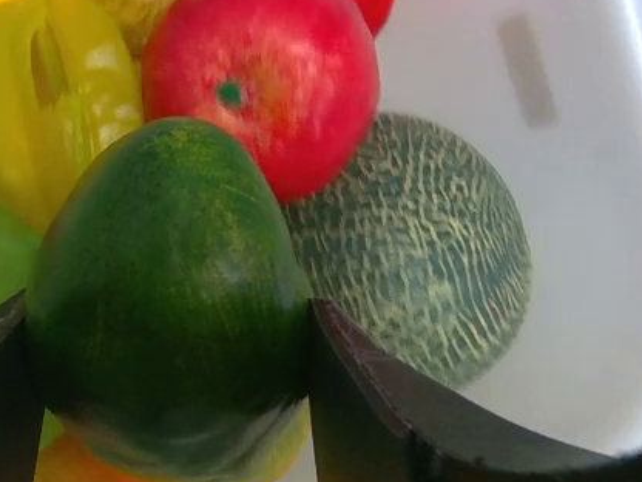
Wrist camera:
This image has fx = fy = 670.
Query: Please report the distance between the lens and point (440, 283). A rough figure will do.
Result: 23 cm
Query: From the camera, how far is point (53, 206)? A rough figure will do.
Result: 18 cm
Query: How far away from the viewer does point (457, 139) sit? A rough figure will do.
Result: 26 cm
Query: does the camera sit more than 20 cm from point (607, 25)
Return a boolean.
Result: true
